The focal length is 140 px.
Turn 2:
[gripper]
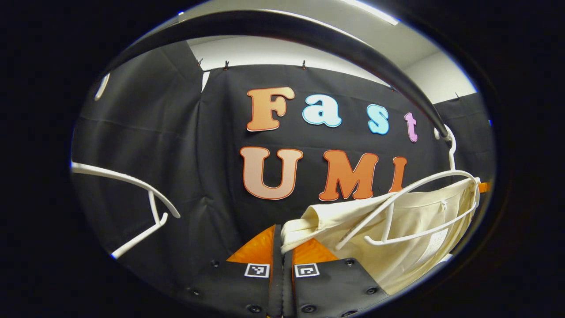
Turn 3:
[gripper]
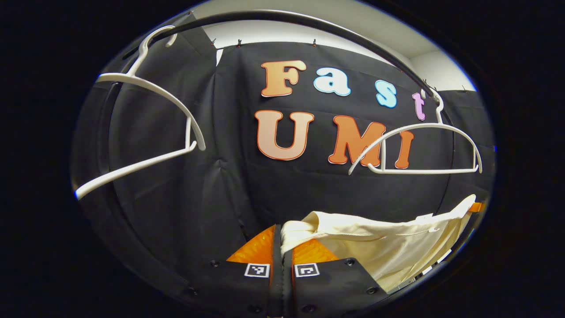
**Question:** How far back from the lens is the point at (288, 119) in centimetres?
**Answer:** 75.8 cm.

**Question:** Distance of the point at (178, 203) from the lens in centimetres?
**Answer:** 51.2 cm.

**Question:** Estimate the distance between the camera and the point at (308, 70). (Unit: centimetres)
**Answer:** 69.0 cm.

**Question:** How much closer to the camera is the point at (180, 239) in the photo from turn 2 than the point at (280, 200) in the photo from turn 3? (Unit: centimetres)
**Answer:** 41.8 cm.

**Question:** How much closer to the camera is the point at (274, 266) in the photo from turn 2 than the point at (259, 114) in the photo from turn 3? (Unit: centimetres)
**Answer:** 70.9 cm.

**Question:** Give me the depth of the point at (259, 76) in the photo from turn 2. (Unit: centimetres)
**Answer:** 77.0 cm.

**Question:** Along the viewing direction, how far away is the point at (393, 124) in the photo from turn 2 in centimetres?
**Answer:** 68.6 cm.

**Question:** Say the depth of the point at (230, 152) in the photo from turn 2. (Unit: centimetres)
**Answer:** 76.9 cm.

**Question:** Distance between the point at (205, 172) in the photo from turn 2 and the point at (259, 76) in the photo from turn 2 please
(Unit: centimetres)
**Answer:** 76.6 cm.

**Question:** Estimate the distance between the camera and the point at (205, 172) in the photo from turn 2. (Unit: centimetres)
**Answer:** 73.0 cm.

